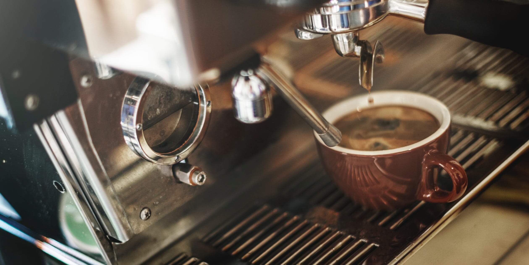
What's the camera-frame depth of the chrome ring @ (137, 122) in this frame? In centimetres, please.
About 50.0 centimetres.
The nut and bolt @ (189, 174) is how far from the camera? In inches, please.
Estimated at 21.4 inches.
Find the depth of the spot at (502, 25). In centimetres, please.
About 46.9 centimetres.
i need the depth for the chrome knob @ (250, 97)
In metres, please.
Looks like 0.485 metres.
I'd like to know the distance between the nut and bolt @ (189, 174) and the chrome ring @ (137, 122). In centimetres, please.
Best guess: 6.3 centimetres.
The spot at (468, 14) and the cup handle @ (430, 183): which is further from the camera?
The cup handle @ (430, 183) is the more distant one.
